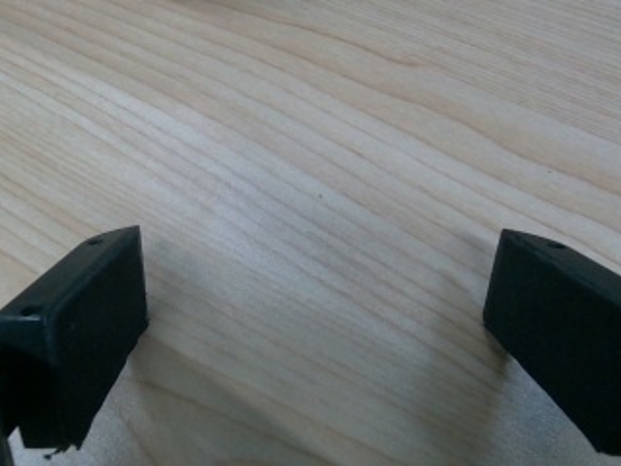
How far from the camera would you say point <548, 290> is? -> 0.077 m or so.
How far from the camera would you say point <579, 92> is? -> 0.142 m or so.
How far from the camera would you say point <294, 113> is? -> 0.130 m or so.
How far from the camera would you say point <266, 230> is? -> 0.111 m or so.
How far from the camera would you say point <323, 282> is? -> 0.105 m or so.
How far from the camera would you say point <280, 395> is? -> 0.092 m or so.
